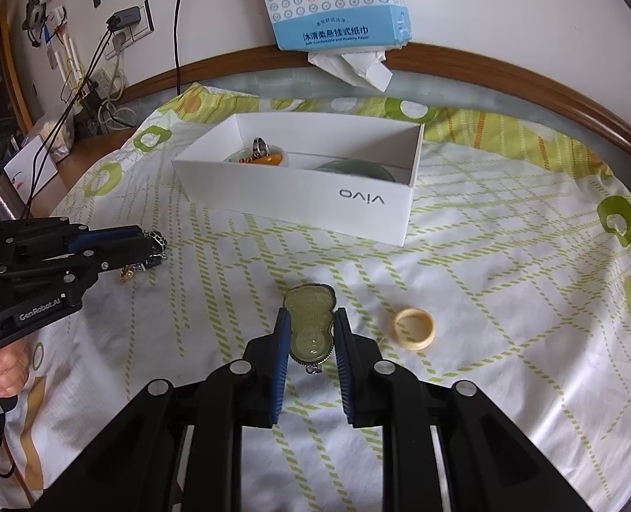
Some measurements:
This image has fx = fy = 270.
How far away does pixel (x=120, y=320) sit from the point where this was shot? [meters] about 0.143 meters
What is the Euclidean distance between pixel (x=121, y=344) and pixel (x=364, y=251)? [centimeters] about 16.7 centimeters
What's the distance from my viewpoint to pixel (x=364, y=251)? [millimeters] about 161 millimeters
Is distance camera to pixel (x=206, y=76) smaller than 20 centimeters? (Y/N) N
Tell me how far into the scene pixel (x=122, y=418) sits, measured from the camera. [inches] about 1.8 inches
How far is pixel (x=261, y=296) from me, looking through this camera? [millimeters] about 149 millimeters
